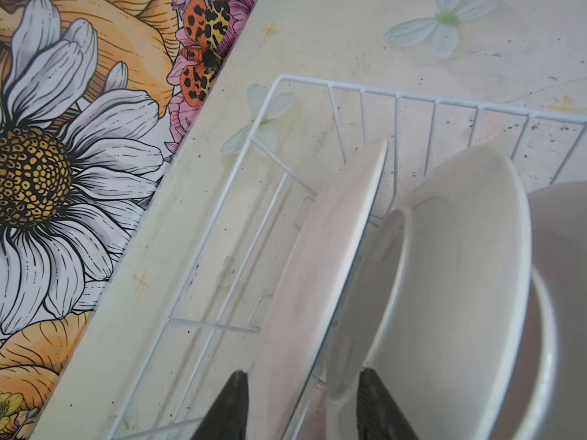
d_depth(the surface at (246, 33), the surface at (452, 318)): 14.0 in
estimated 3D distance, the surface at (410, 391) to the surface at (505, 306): 1.7 in
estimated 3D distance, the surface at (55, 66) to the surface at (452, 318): 16.4 in
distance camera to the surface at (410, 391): 4.1 in
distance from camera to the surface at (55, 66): 12.6 in
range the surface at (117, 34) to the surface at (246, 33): 7.0 in
